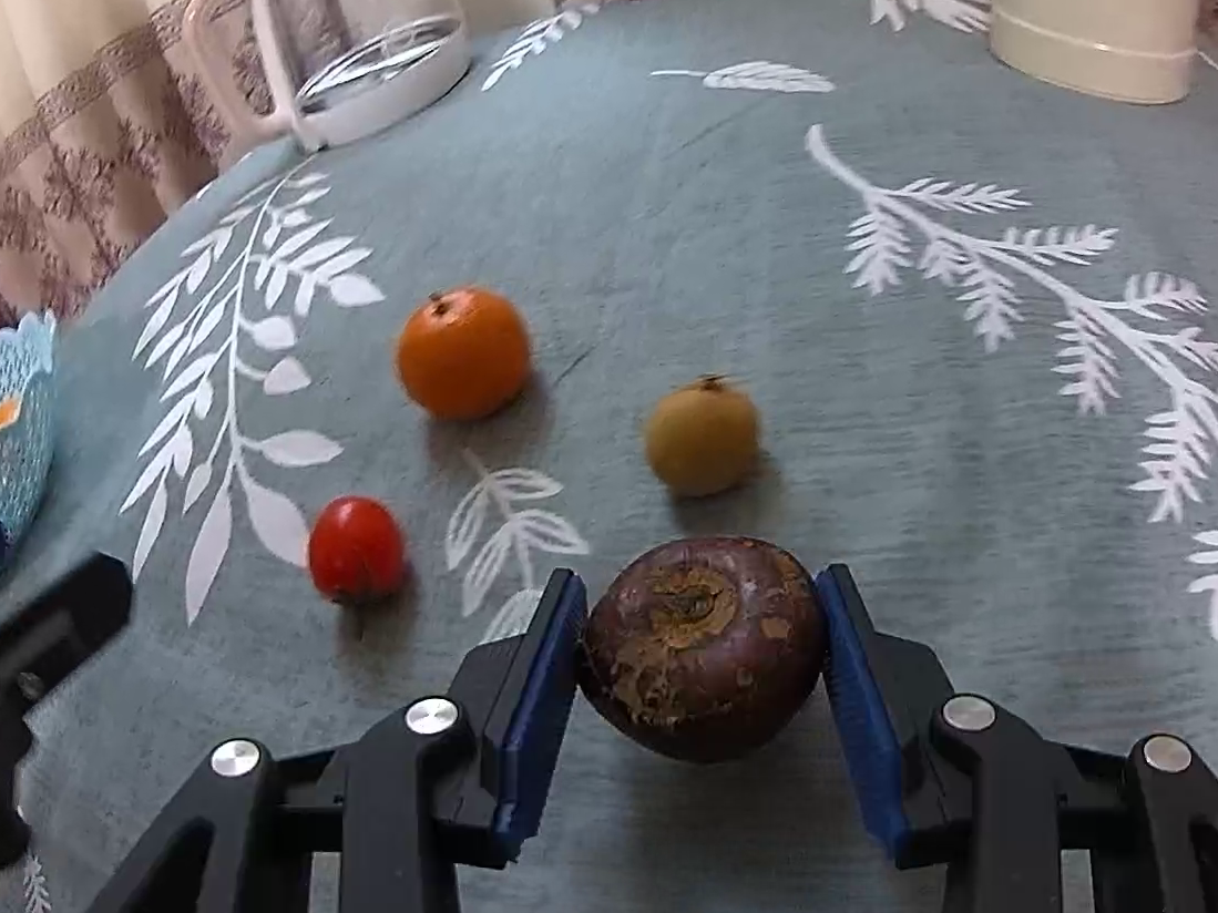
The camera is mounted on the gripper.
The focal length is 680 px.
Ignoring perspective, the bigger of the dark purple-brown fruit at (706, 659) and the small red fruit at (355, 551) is the dark purple-brown fruit.
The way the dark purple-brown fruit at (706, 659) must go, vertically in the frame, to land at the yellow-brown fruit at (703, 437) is up.
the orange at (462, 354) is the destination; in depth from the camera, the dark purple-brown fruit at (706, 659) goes farther
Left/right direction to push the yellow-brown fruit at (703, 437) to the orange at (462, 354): left.
